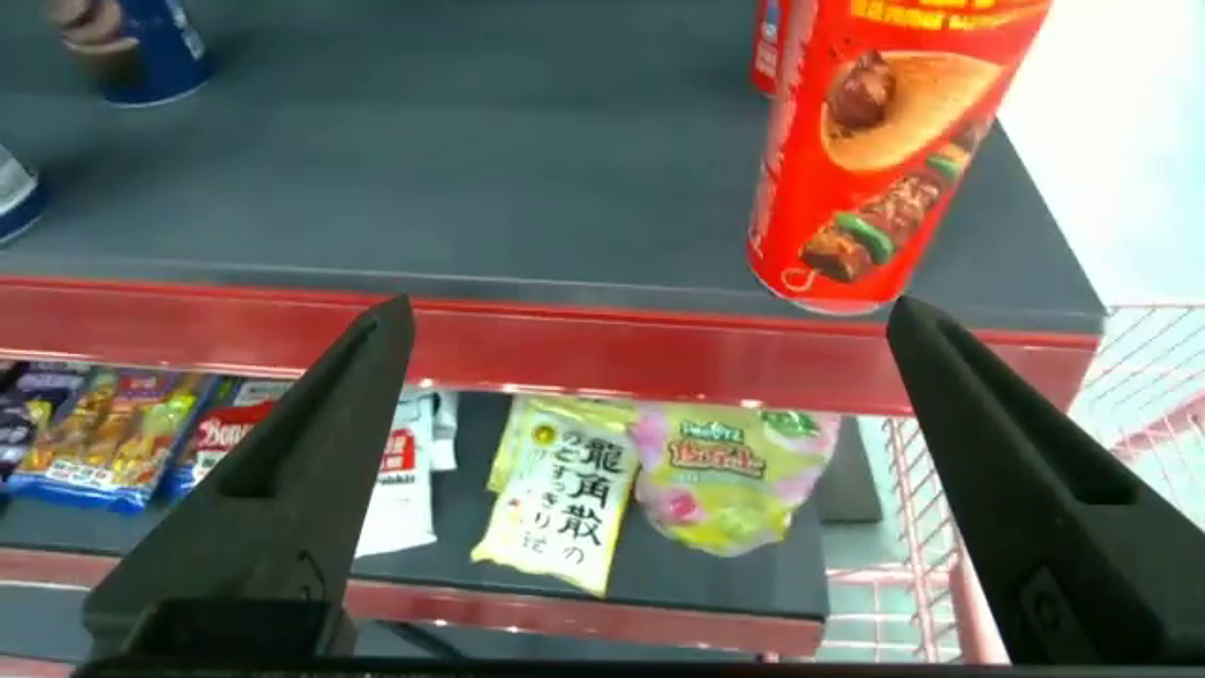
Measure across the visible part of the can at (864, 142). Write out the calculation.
Physical size ≈ 6.0 cm
Opposite edges: (770, 124), (968, 163)
Size in the image = √((968 − 770)² + (163 − 124)²) = 202 px
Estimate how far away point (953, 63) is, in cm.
15.8
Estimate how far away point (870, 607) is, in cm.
94.6
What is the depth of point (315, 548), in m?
0.081
